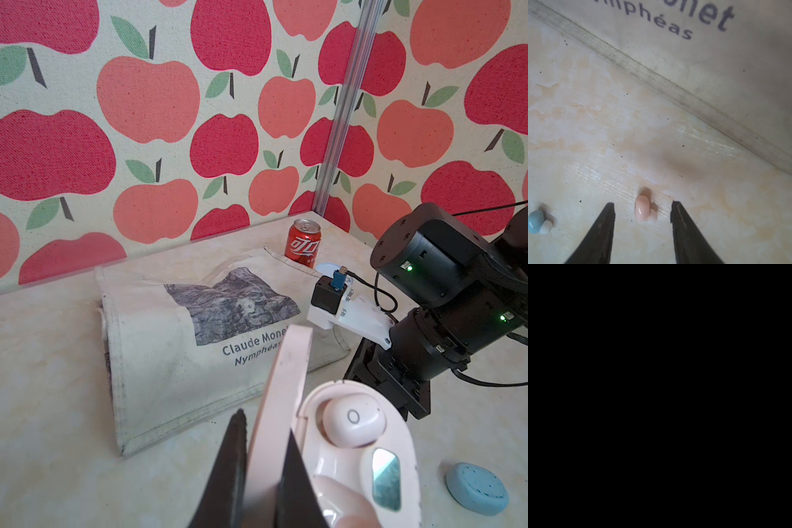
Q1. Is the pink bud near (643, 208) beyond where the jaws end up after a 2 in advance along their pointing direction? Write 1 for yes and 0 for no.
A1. 0

